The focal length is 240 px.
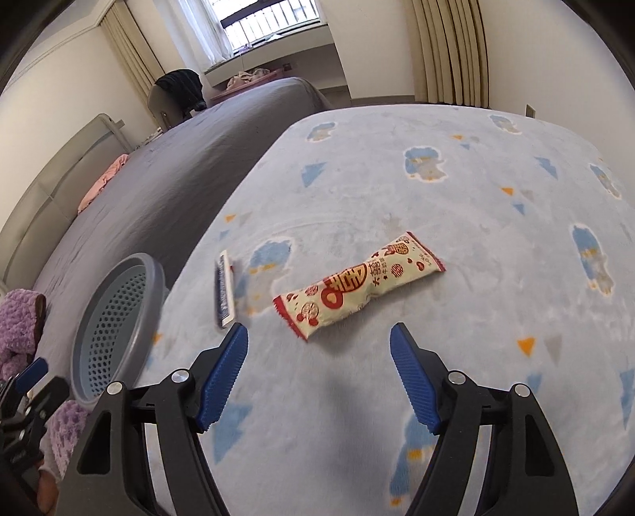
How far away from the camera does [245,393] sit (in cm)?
16.4

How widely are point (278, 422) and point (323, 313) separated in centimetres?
8.5

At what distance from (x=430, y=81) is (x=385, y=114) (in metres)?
1.377

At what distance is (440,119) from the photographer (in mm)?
323

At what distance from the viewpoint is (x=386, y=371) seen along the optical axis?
0.148 m

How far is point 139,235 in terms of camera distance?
0.412 m

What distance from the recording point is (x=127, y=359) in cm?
19.1

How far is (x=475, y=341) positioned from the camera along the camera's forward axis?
0.138 m

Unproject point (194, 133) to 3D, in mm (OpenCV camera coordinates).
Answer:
(-425, -466, 652)

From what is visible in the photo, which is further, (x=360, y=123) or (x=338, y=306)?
(x=360, y=123)

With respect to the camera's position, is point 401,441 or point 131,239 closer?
point 401,441

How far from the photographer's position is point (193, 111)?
4.845 feet

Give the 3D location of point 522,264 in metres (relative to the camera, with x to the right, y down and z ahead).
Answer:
(0.172, -0.006, 0.154)

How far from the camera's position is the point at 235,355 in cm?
10.0

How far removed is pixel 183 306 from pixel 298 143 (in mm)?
316

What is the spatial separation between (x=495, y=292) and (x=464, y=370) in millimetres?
66

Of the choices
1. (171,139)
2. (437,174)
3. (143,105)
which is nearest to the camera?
(437,174)

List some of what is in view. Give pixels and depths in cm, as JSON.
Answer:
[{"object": "light blue patterned blanket", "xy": [457, 190], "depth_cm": 22.1}, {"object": "flat white-and-dark packet", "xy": [224, 288], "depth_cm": 21.1}, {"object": "red-and-cream snack wrapper", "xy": [357, 283], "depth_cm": 16.4}]
